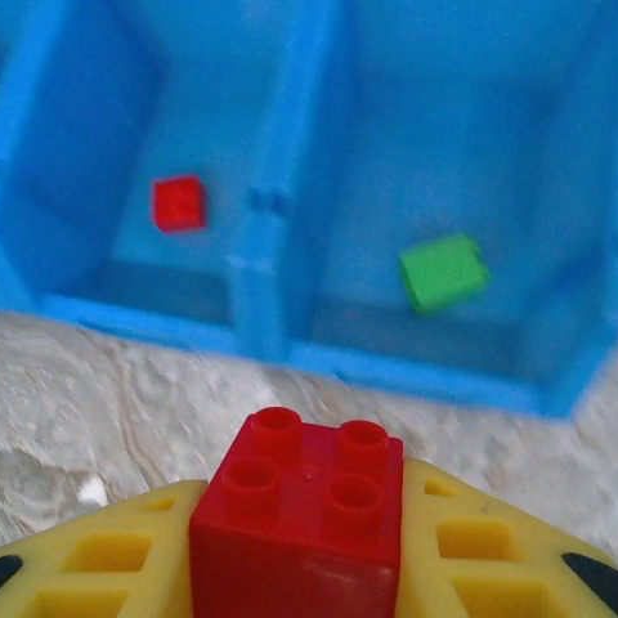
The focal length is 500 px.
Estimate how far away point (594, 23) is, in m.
0.263
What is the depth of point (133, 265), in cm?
35.4
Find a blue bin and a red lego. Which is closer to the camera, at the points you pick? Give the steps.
Blue bin: pixel (352, 131), depth ≈ 34.1 cm
Red lego: pixel (298, 518), depth ≈ 7.0 cm
Compare the depths: 7.0 < 34.1
Answer: red lego
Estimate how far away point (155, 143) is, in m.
0.374
